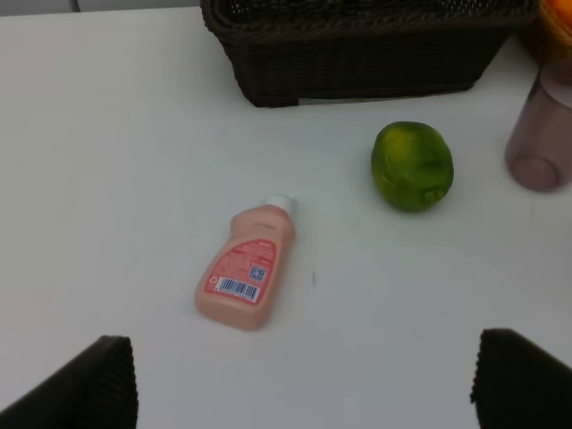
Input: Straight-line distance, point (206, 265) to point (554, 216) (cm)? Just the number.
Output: 28.6
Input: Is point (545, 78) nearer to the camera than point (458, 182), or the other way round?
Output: point (545, 78)
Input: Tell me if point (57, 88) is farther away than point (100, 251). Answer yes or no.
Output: yes
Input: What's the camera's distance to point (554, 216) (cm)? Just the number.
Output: 45.0
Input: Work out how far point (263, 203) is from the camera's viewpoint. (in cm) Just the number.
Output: 42.9
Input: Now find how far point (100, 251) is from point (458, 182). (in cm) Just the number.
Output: 30.2
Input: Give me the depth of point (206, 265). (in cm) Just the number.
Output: 41.7
